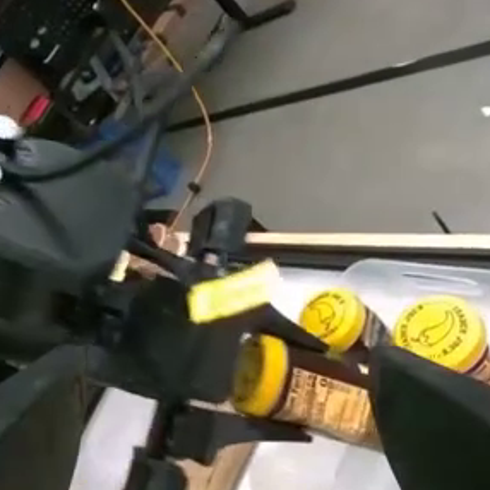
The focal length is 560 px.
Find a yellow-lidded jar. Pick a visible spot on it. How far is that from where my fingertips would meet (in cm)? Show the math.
Where the fingertips would meet: at (235, 367), depth ≈ 10.9 cm
Yellow-lidded jar: at (441, 333), depth ≈ 31.5 cm
Ahead = object depth - fingertip depth = 31.5 - 10.9 = 20.6 cm
Right of the fingertips ≈ 13.7 cm
Down from the fingertips ≈ 1.6 cm
Total distance = sqrt(ahead^2 + right^2 + down^2) = sqrt(20.6^2 + 13.7^2 + 1.6^2) = 24.8 cm
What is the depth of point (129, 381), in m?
0.282
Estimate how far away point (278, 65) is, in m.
2.779
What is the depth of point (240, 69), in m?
3.072
